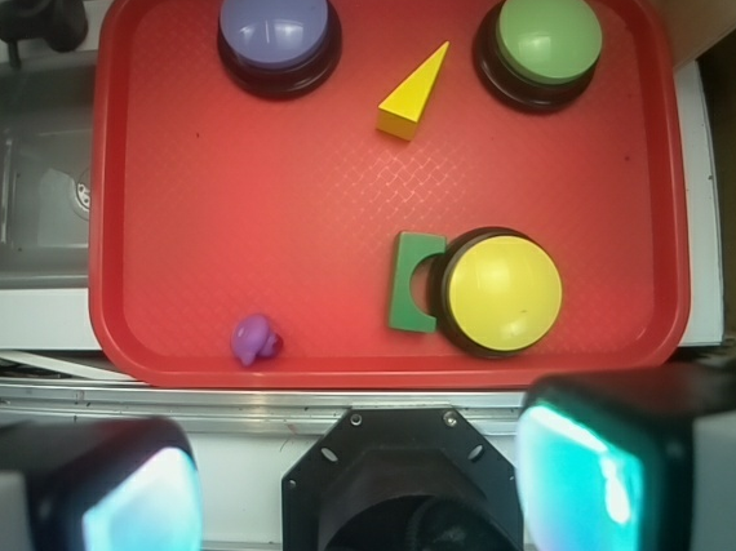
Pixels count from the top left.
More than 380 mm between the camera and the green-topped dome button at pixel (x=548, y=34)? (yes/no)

No

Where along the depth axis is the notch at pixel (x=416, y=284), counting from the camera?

284 mm

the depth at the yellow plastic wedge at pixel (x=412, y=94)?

275 mm

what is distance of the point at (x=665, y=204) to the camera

292 mm

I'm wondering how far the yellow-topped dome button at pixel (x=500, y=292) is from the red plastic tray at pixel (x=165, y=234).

229 mm

